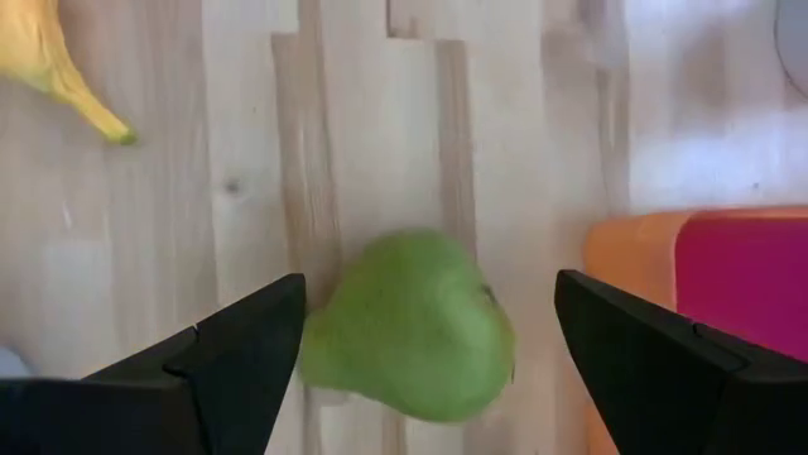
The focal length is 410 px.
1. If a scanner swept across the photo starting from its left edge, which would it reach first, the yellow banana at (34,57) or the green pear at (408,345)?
the yellow banana
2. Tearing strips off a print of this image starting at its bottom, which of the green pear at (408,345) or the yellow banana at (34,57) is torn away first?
the green pear
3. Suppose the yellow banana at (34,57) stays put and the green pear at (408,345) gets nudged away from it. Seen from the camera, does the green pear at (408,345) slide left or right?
right
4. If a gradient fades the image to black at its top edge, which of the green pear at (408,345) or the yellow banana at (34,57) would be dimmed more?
the yellow banana
